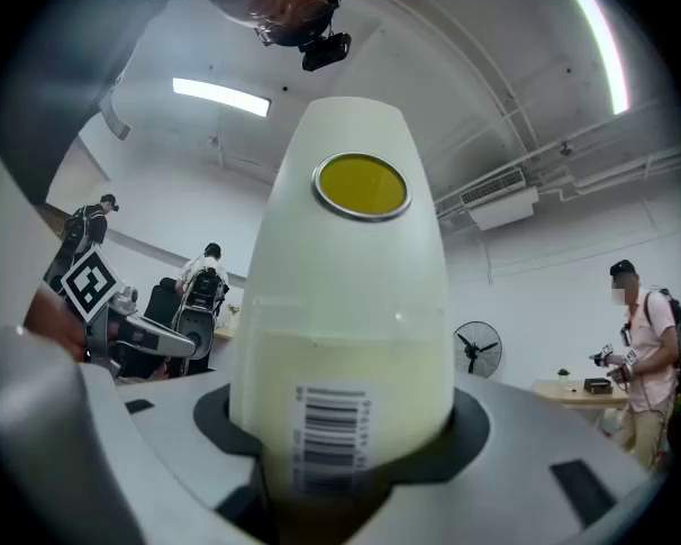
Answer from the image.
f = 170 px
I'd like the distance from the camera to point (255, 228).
96.0 in.
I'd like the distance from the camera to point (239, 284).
88.8 in.
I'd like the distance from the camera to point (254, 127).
70.0 in.
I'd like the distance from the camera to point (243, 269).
88.4 in.
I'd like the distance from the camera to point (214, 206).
88.5 in.
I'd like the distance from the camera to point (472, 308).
87.9 in.
